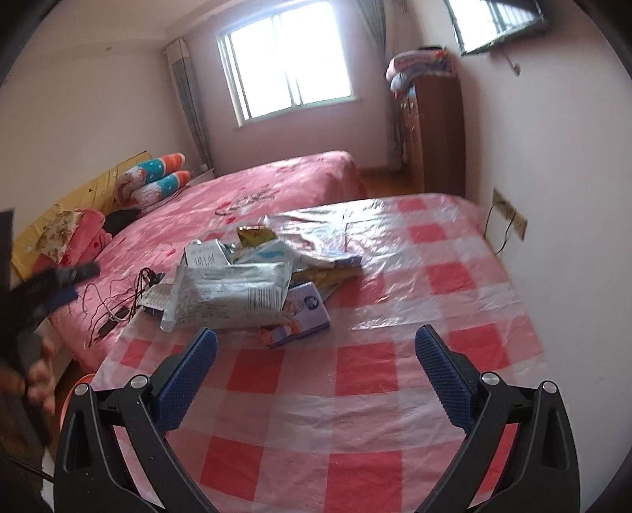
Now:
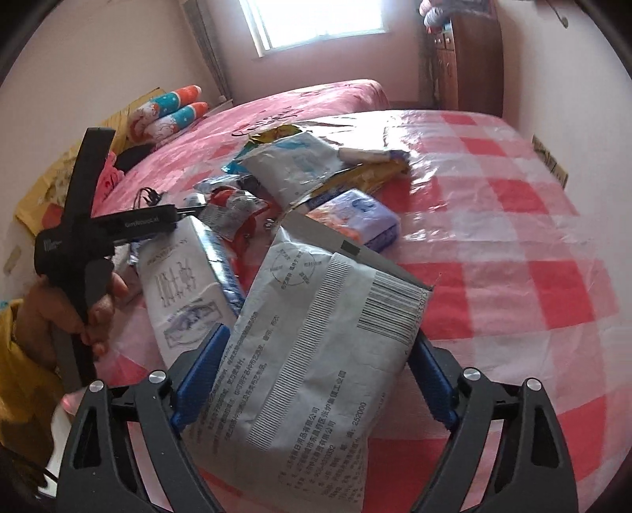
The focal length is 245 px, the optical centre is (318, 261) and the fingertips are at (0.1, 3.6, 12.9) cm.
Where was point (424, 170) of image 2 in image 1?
[374, 267]
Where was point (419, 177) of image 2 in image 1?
[369, 274]
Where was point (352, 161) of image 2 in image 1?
[308, 265]
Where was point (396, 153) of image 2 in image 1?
[342, 262]
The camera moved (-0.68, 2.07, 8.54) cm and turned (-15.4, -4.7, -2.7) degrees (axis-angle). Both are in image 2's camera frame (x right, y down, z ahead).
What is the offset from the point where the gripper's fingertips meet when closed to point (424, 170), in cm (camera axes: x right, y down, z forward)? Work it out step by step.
Match in image 1: (374, 267)
Lens distortion: too large to triangulate
Depth: about 22.4 cm
Right of the camera: about 11.0 cm
Down from the camera: about -9.5 cm
Offset = (right, down, depth) - fingertips = (11.0, -9.5, 22.4) - (0.1, 3.6, 12.9) = (10.9, -13.1, 9.5) cm
Between the fingers? no
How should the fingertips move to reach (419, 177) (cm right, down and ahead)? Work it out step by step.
Match in image 1: (369, 274)
Lens distortion: too large to triangulate
Depth: about 21.8 cm
Right of the camera: about 10.1 cm
Down from the camera: about -8.4 cm
Offset = (right, down, depth) - fingertips = (10.1, -8.4, 21.8) - (0.1, 3.6, 12.9) = (10.0, -12.0, 8.9) cm
Between the fingers? no
